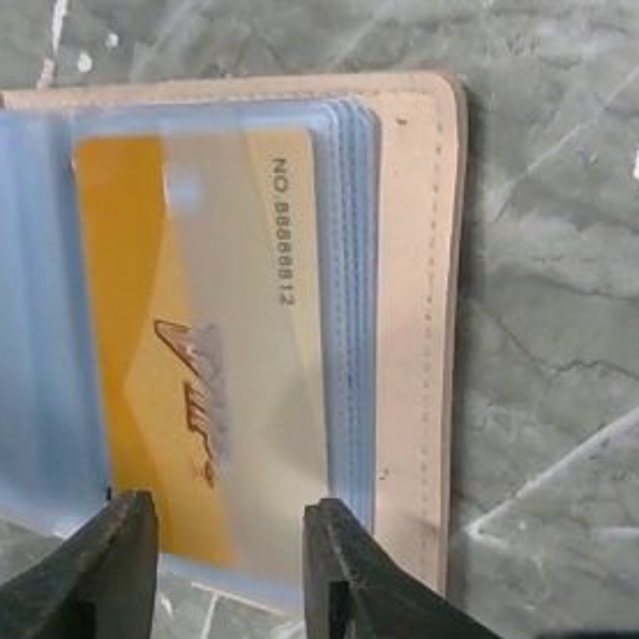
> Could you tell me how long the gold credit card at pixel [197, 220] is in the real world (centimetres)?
8.8
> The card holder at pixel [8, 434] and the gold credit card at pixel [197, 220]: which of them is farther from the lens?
card holder
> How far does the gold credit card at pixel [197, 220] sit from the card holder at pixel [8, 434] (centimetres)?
8.2
